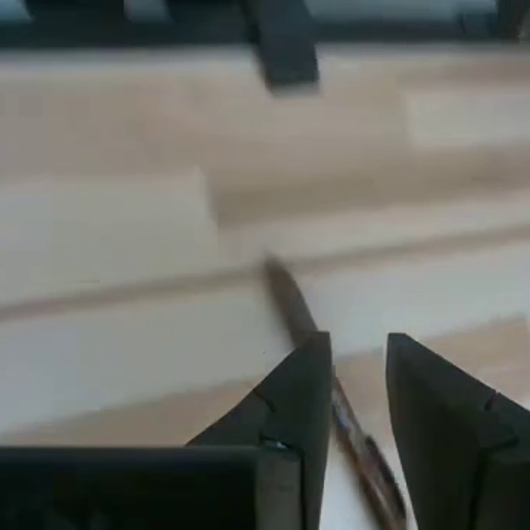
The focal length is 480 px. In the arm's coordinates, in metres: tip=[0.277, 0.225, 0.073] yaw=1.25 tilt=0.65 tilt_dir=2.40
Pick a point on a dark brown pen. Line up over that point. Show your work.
Dark brown pen: pixel (293, 305)
Going straight down, the gripper lands at: (272, 362)
Offset right in the picture ≈ 0.008 m
Offset up in the picture ≈ 0.024 m
Picture right, in the arm's axes = (cos(yaw), sin(yaw)) = (cos(1.25), sin(1.25)) = (0.315, 0.949)
Picture up, in the arm's axes = (-sin(yaw), cos(yaw)) = (-0.949, 0.315)
Move = offset right * picture right + offset up * picture up = 0.008 * (0.315, 0.949) + 0.024 * (-0.949, 0.315) = (-0.020, 0.015) m
New position = tip + move = (0.277, 0.225) + (-0.020, 0.015) = (0.257, 0.240) m
Distance to move = sqrt((-0.020)^2 + 0.015^2) = 0.025 m
Lined up already (within 0.02 m)? 0.025 >= 0.02, so no
